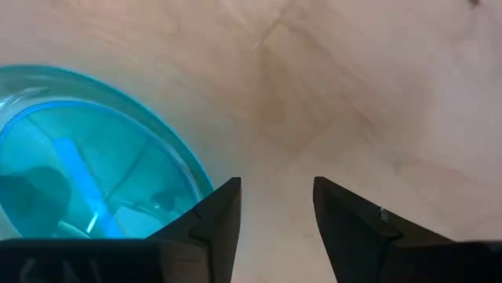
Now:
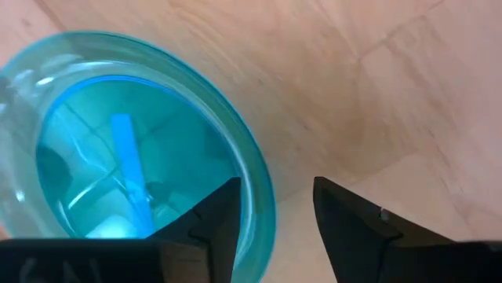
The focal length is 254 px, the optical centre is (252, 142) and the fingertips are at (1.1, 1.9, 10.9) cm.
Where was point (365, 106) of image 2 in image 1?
[279, 85]
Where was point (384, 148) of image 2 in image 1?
[308, 122]
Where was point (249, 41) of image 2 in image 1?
[157, 44]
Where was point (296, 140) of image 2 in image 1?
[224, 130]
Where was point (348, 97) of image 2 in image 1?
[261, 80]
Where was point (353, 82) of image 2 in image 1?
[262, 64]
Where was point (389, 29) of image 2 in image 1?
[281, 6]
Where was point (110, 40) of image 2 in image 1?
[30, 69]
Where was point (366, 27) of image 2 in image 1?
[260, 9]
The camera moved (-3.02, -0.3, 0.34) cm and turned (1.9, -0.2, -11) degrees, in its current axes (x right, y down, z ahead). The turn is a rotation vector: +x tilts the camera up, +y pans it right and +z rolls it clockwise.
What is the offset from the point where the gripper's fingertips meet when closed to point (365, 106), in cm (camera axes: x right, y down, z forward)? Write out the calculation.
In image 1: (279, 85)
Lens distortion: small
With the camera's turn undone = (279, 85) rotated by (-1.9, 0.2, 11) degrees = (289, 100)
Shift in x = 289 - 365 = -76 px
Pixels from centre = 289 - 252 = 37 px
Depth = (focal length * move right - pixels from centre * move ahead) / shift = (254 * (-3.02) - 37 * 0.34) / (-76) = (-767.08 - 12.58) / (-76) = -779.66 / (-76) = 10.3 cm
Right of the camera = (x - centre x) * depth / focal length = (365 - 252) * 10.3 / 254 = 4.6 cm
Down from the camera = (y - centre y) * depth / focal length = (106 - 142) * 10.3 / 254 = -1.5 cm
From the fingertips = (right, down, depth) - fingertips = (4.6, -1.5, 10.3) - (1.1, 1.9, 10.9) = (3.5, -3.4, -0.6) cm
Between the fingers? no
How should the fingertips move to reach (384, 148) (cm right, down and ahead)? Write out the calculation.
In image 1: (308, 122)
Lens distortion: small
With the camera's turn undone = (308, 122) rotated by (-1.9, 0.2, 11) degrees = (311, 142)
Shift in x = 311 - 384 = -73 px
Pixels from centre = 311 - 252 = 59 px
Depth = (focal length * move right - pixels from centre * move ahead) / shift = (254 * (-3.02) - 59 * 0.34) / (-73) = (-767.08 - 20.06) / (-73) = -787.14 / (-73) = 10.8 cm
Right of the camera = (x - centre x) * depth / focal length = (384 - 252) * 10.8 / 254 = 5.6 cm
Down from the camera = (y - centre y) * depth / focal length = (148 - 142) * 10.8 / 254 = 0.3 cm
From the fingertips = (right, down, depth) - fingertips = (5.6, 0.3, 10.8) - (1.1, 1.9, 10.9) = (4.5, -1.6, -0.1) cm
Between the fingers? maybe
